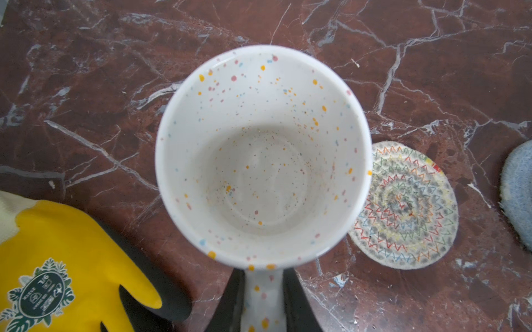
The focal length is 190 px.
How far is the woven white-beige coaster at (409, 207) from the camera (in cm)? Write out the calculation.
Physical size ≈ 10.1 cm
Edges: (393, 267), (424, 155)
Size in the image = sqrt((424 - 393)^2 + (267 - 155)^2) = 116 px
Depth = focal length * physical size / size in the image = 190 * 10.1 / 116 = 16.5 cm
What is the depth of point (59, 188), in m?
0.177
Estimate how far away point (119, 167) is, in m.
0.181
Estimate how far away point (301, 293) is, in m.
0.070
